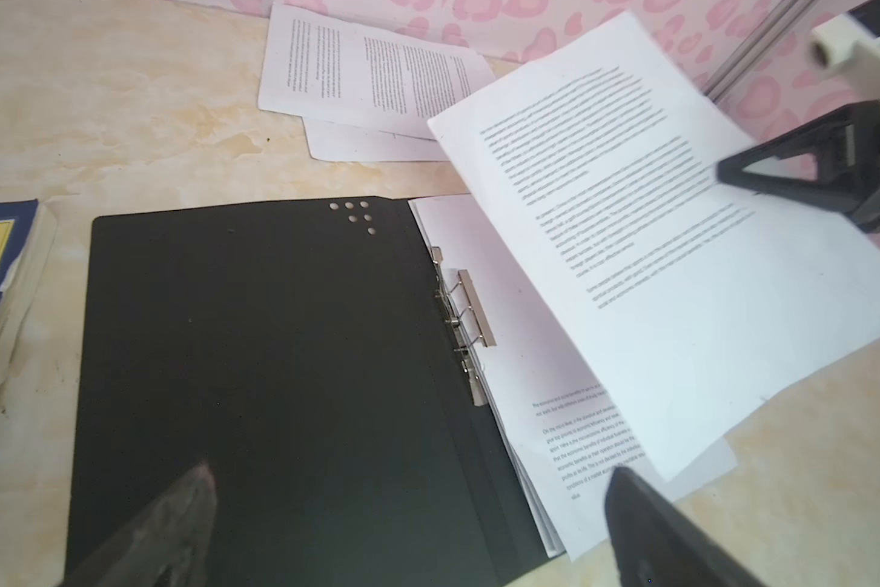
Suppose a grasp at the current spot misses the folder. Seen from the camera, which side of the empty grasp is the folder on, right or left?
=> Left
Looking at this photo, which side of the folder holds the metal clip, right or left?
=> Right
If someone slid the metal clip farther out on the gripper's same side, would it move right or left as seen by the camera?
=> Right
